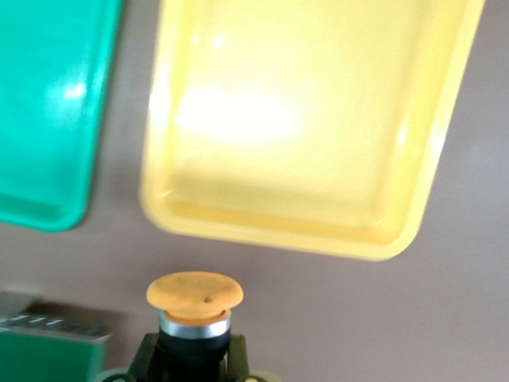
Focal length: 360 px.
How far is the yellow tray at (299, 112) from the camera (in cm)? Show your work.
Physical size ≈ 26.5 cm
Opposite edges: (151, 97), (445, 131)
Apparent size = √((445 − 151)² + (131 − 97)²) = 296 px
Distance = focal length × physical size / apparent size = 360 × 26.5 / 296 = 32.2 cm
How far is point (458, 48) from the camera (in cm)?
30.9
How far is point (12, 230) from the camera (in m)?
0.348
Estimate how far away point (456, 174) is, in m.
0.365
